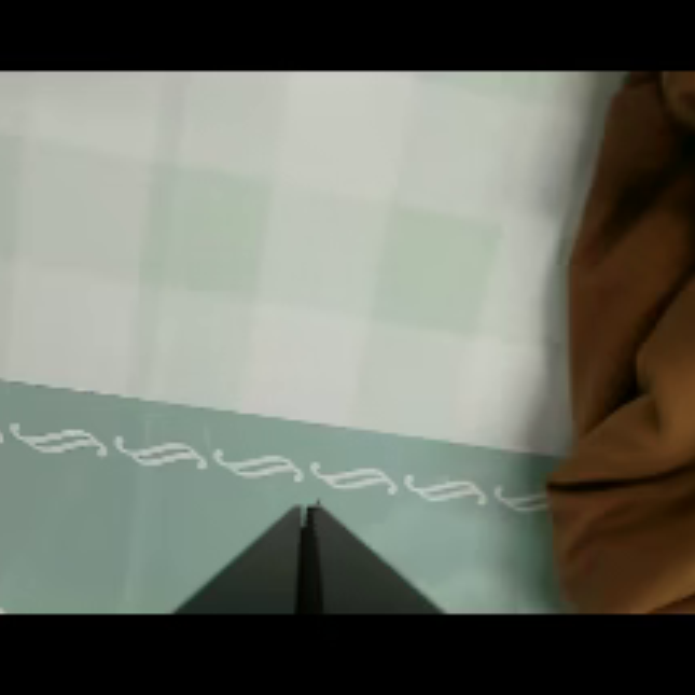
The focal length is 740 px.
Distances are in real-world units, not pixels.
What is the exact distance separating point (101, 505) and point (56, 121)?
13.8 cm

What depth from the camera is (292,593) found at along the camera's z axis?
0.503ft

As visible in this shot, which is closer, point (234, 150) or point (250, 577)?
point (250, 577)

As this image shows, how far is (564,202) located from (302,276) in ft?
0.33

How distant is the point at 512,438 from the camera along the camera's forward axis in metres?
0.30

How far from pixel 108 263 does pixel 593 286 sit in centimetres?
17.1

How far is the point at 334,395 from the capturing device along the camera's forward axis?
28.2 centimetres

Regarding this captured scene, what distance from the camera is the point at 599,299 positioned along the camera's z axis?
0.878 ft

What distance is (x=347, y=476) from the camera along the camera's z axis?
28.9cm

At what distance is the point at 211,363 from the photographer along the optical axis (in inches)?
10.69

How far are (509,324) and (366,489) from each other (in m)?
0.08

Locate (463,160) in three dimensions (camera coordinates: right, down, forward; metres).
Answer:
(0.041, -0.066, 0.270)

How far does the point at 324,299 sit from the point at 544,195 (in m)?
0.09

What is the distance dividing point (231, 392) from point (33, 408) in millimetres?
72

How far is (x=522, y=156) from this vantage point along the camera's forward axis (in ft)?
0.90

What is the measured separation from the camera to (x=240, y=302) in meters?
0.27

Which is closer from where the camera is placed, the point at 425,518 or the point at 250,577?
the point at 250,577

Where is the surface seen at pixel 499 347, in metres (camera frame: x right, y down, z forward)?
(0.058, 0.000, 0.288)

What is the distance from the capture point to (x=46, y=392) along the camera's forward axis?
0.26 m

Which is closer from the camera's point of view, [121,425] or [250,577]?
[250,577]

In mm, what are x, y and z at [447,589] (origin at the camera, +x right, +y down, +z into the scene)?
(41, 100, 305)
